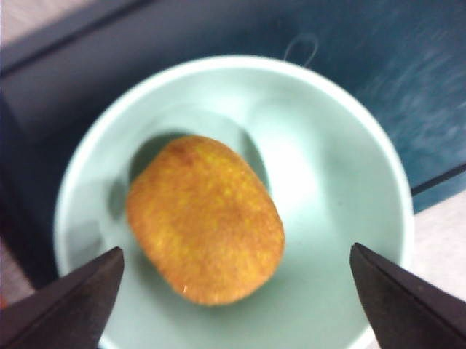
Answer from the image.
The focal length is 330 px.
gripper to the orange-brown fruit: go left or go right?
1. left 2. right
1
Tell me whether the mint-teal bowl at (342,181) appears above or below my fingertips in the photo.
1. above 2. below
1
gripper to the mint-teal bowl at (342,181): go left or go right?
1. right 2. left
1
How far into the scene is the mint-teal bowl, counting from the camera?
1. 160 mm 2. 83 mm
1
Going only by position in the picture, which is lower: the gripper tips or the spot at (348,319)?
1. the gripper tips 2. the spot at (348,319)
2
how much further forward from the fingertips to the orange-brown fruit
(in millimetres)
7 mm
